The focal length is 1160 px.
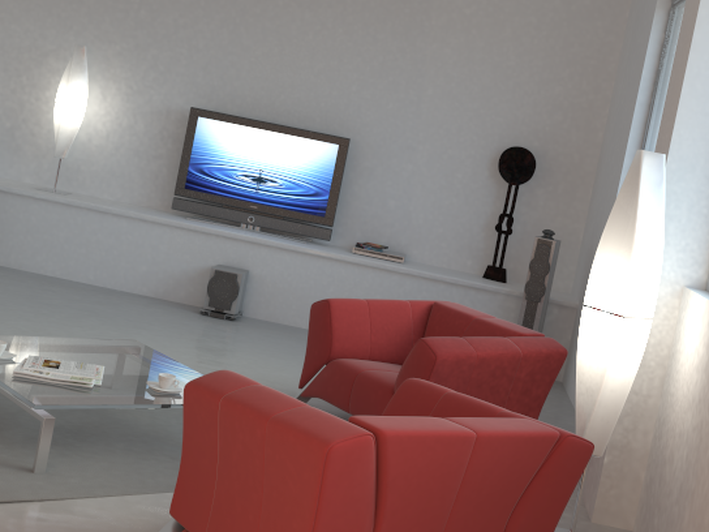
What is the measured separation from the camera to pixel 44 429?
4755 millimetres

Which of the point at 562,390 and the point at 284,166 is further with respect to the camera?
the point at 284,166

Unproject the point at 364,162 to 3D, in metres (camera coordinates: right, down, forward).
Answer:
(0.08, -0.88, 9.81)

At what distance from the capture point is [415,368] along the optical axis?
5.74 metres

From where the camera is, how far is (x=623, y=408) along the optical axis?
552 centimetres

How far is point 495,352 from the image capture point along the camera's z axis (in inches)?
231

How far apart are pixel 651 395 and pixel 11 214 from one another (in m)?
5.89

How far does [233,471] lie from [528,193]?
6262 mm

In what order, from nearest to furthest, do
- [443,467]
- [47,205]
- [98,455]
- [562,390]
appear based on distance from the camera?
[443,467], [98,455], [562,390], [47,205]

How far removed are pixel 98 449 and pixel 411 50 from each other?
5423 millimetres

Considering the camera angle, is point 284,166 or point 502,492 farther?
point 284,166

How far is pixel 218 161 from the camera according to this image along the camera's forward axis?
9675mm

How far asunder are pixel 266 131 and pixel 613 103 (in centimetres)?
288

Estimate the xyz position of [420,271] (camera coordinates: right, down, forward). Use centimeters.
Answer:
(53, 4, 920)

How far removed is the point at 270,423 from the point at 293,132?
6.15 meters

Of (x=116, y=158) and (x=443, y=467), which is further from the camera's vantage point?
(x=116, y=158)

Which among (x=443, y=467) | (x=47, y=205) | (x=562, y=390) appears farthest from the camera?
(x=47, y=205)

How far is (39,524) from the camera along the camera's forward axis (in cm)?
427

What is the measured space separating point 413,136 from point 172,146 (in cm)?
207

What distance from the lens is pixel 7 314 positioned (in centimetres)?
772

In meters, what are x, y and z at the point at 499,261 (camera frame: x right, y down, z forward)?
(1.21, -0.04, 9.57)

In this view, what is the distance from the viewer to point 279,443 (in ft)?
11.9

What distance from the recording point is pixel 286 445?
3.58 m
